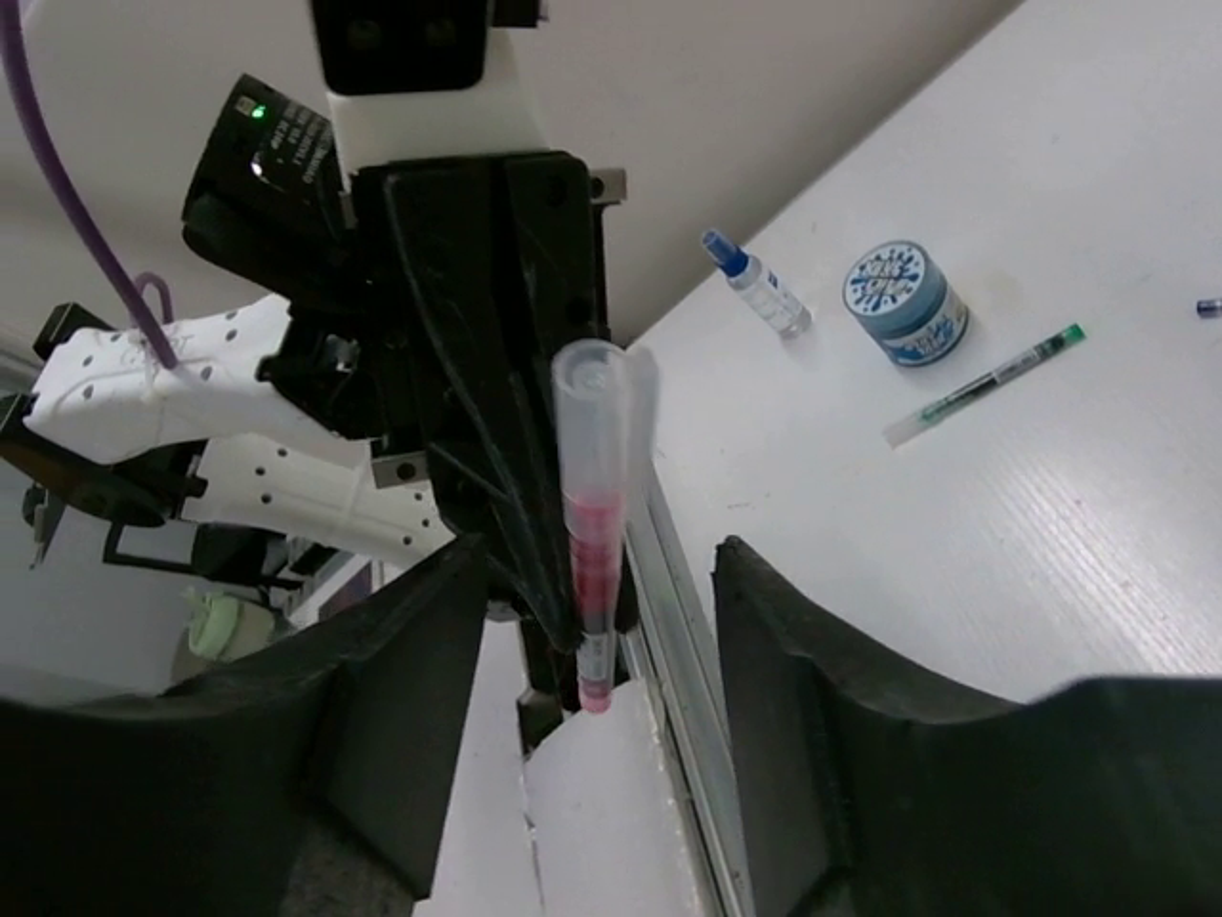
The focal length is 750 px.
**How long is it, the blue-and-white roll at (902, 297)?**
9.2 cm

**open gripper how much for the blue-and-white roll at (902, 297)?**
6.1 cm

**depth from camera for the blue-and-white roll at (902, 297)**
50.4 cm

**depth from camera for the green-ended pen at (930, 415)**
53.1 cm

